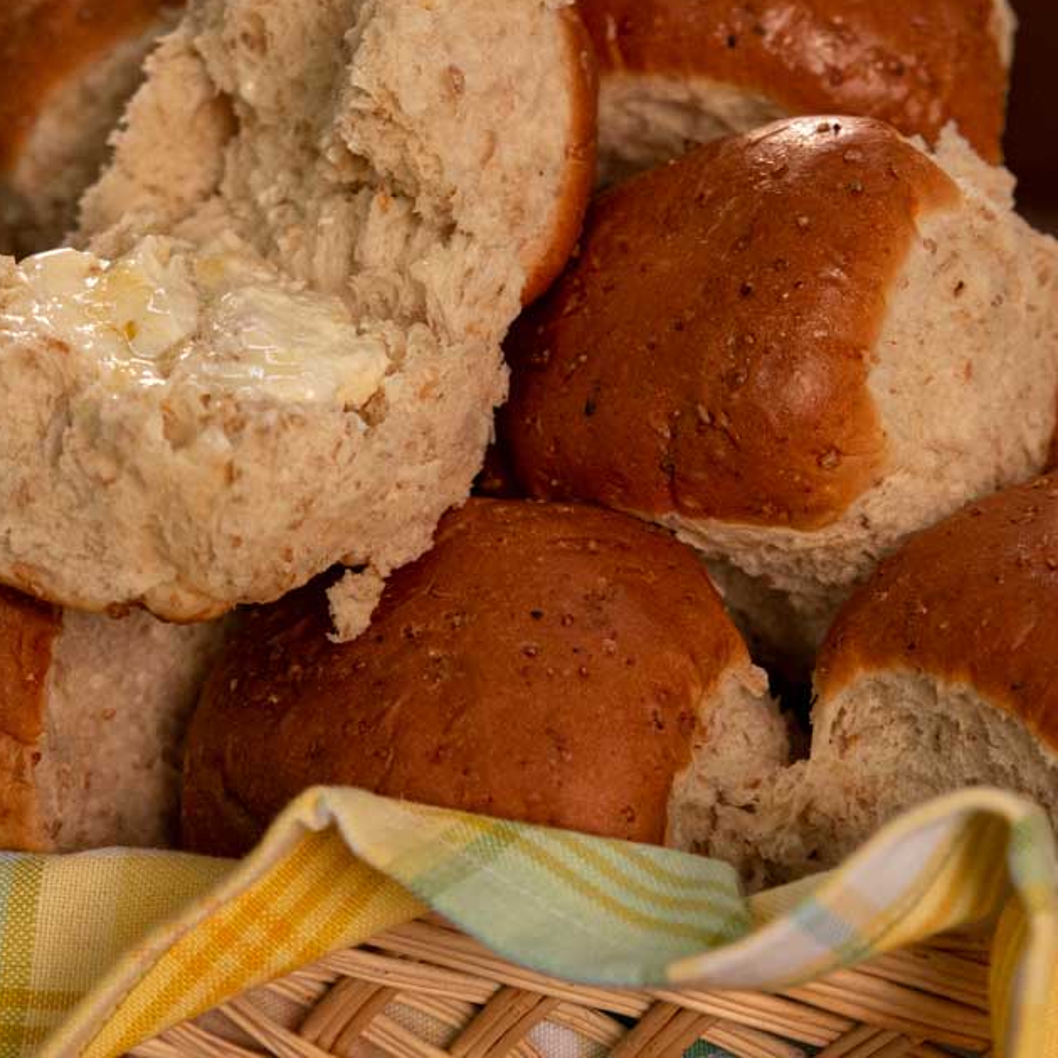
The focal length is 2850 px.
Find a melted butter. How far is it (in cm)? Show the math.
Pixel: (197, 323)
Edges: (15, 283), (389, 364)
Size in the image = √((389 − 15)² + (364 − 283)²) = 383 px
Physical size ≈ 4.1 cm
Distance = focal length × physical size / size in the image = 2850 × 4.1 / 383 = 30.5 cm
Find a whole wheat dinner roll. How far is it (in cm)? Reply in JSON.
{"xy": [269, 249], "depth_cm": 32.4}
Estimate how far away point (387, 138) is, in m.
0.313
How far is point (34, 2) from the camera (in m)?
0.378
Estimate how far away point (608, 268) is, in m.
0.327
